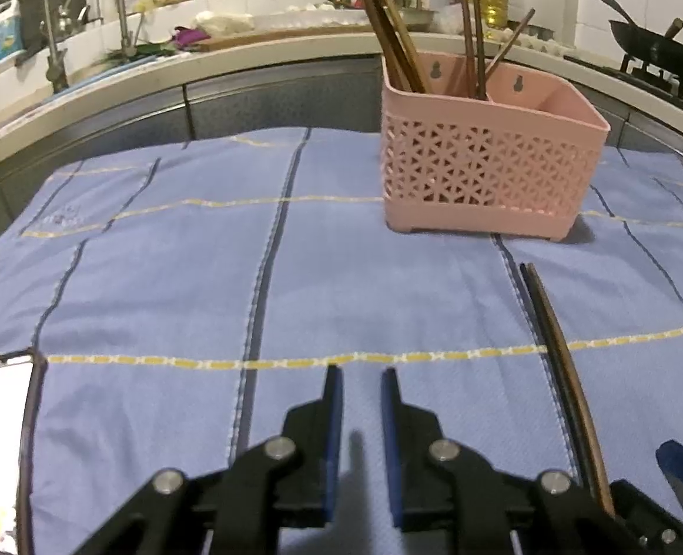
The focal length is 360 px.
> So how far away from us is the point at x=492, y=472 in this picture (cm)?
~6.5 cm
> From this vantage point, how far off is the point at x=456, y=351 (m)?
~0.184 m
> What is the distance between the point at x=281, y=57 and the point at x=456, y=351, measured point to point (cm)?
~58.4 cm
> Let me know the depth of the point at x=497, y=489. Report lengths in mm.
~59 mm
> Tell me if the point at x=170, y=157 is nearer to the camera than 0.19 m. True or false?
false
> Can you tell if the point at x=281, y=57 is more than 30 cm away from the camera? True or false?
true
